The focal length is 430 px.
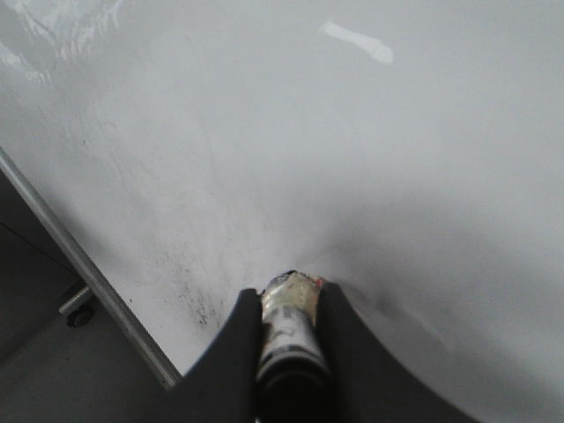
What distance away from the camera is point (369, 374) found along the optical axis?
7.1cm

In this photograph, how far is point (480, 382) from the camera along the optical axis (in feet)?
0.509

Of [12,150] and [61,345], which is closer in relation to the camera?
[12,150]

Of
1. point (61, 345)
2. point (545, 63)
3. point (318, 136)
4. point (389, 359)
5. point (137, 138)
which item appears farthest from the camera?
point (61, 345)

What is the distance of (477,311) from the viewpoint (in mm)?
151

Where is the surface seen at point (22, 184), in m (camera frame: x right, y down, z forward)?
(-0.247, -0.017, 0.408)

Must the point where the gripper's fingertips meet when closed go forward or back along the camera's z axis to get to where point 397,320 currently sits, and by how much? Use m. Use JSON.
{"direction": "forward", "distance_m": 0.055}

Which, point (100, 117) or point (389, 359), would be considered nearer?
point (389, 359)

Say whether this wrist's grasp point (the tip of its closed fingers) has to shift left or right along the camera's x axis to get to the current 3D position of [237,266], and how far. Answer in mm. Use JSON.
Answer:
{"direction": "left", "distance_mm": 26}

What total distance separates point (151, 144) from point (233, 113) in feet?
0.243

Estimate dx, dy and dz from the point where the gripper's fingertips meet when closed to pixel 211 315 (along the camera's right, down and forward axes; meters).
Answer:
(-0.043, 0.034, 0.133)

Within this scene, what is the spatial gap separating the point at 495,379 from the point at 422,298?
0.035 m

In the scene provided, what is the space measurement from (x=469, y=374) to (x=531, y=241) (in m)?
0.056

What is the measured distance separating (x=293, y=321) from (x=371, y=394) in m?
0.028

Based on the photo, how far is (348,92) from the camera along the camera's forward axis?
167 mm

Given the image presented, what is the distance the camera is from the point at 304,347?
0.265 ft

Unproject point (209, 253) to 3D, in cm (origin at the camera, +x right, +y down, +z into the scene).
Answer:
(-4.3, 2.8, 24.1)

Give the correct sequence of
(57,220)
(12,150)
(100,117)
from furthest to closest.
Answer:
(12,150) > (57,220) > (100,117)

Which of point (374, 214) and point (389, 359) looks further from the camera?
point (374, 214)

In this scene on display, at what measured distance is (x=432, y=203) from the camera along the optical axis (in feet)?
0.506

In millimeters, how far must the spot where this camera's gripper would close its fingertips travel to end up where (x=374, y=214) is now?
69

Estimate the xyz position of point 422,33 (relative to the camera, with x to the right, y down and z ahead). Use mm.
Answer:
(46, -56, 145)

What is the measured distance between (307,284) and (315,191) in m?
0.079

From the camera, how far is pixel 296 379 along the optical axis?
7.4 centimetres

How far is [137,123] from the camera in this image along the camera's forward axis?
26.2 centimetres

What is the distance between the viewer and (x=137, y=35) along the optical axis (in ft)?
0.806

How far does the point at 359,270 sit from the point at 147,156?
0.152m
